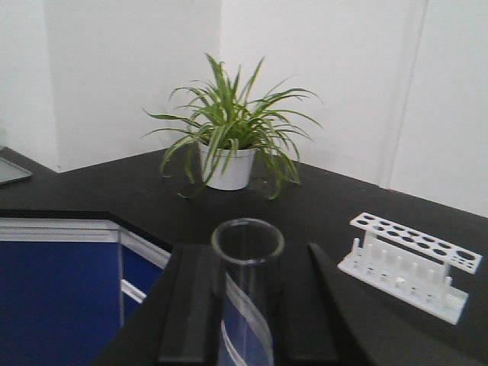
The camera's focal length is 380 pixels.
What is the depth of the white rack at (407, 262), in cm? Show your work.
Physical span ≈ 13.2 cm
Edge pixels: (394, 295), (420, 232)
Span in the image = √((420 - 394)² + (295 - 232)²) = 68 px
Distance = focal length · physical span / span in the image = 380 · 13.2 / 68 = 73.8 cm
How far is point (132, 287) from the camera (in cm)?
98.2
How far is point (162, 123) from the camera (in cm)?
135.0
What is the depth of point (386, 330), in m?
0.072
